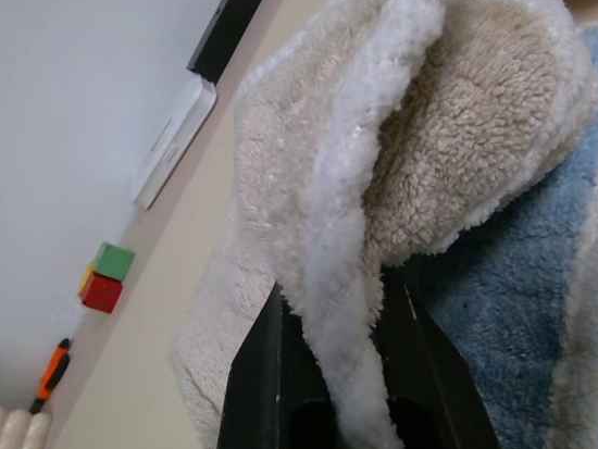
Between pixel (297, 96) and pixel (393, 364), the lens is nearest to pixel (393, 364).
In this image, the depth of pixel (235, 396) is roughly 5.9 centimetres.
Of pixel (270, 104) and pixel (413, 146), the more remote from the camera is pixel (270, 104).
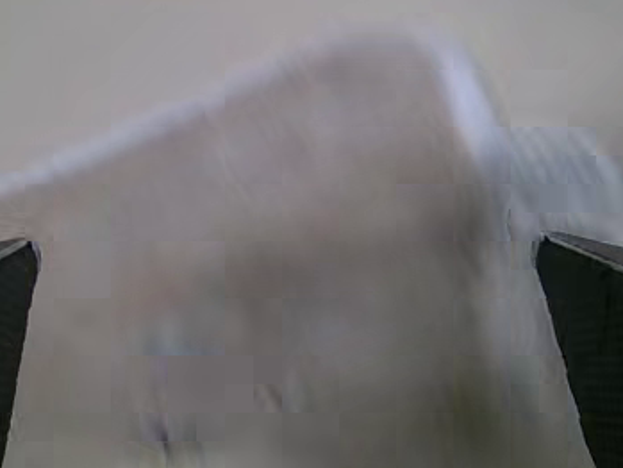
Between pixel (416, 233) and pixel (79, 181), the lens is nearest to pixel (416, 233).
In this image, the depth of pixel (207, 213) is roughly 18.1 centimetres.
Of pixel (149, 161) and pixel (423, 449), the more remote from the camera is pixel (149, 161).
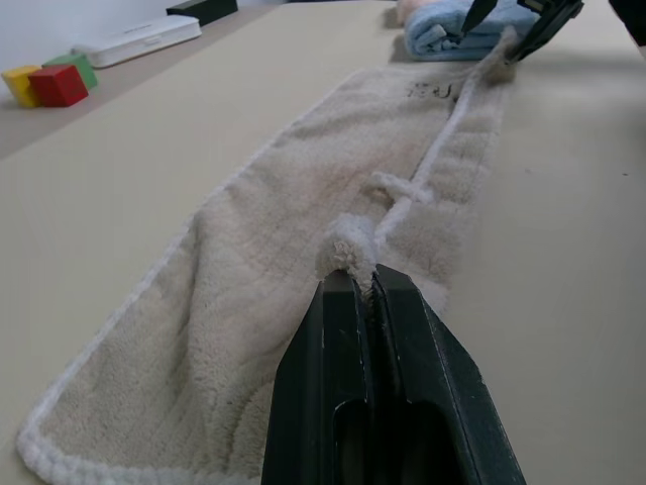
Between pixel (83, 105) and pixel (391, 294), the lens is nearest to pixel (391, 294).
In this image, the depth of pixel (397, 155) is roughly 27.0 centimetres.
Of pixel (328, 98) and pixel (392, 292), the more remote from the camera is pixel (328, 98).
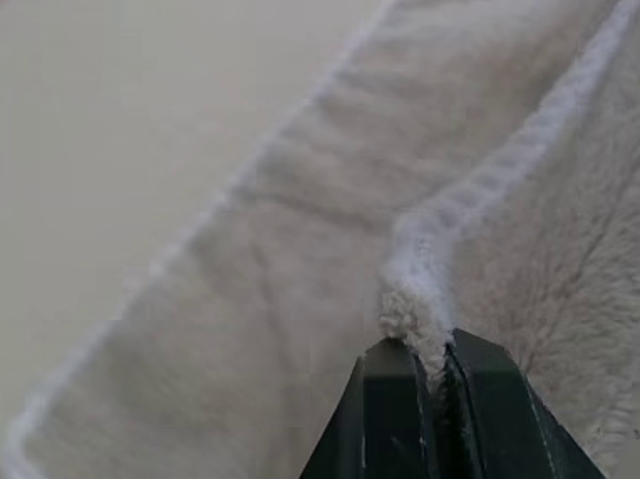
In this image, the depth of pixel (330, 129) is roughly 25.3 centimetres.
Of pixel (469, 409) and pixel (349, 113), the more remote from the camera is pixel (349, 113).
